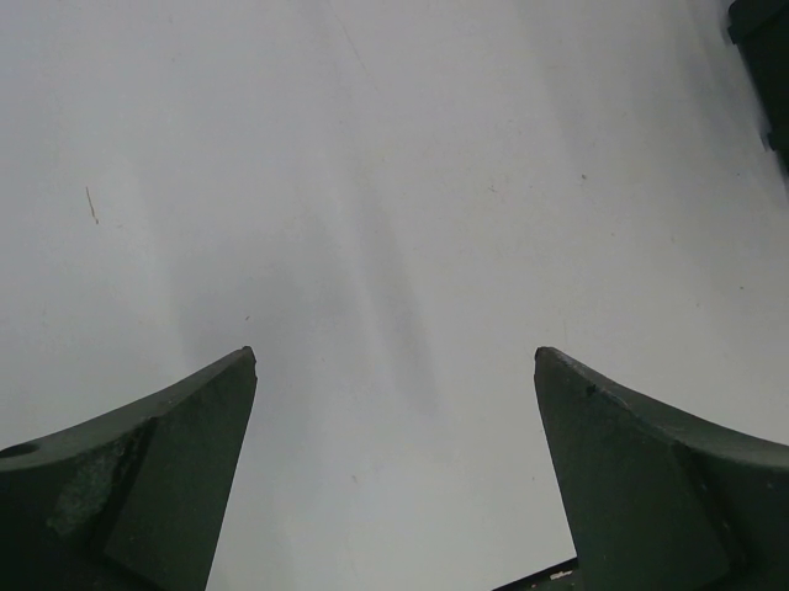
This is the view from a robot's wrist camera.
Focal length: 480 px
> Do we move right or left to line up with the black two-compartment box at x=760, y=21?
right
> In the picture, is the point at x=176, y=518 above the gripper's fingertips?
no
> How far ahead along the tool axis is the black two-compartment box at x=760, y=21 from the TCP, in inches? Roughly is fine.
12
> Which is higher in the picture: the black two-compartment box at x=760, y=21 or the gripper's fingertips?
the black two-compartment box at x=760, y=21
